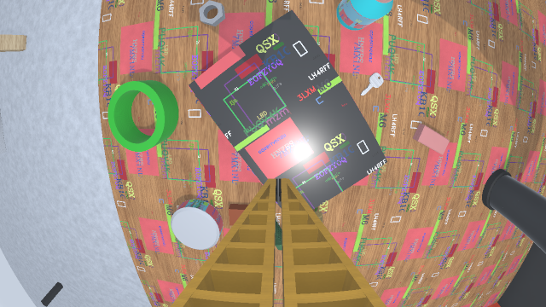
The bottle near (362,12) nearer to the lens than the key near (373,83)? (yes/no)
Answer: Yes
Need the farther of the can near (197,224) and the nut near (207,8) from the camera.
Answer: The can
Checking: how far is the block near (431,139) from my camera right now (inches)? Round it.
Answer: About 13 inches
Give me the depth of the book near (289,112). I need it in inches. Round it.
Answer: About 12 inches
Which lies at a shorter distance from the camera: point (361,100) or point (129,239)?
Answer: Point (361,100)
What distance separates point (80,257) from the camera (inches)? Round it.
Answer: About 63 inches
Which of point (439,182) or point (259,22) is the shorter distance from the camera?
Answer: Point (259,22)
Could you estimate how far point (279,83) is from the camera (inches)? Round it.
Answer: About 12 inches
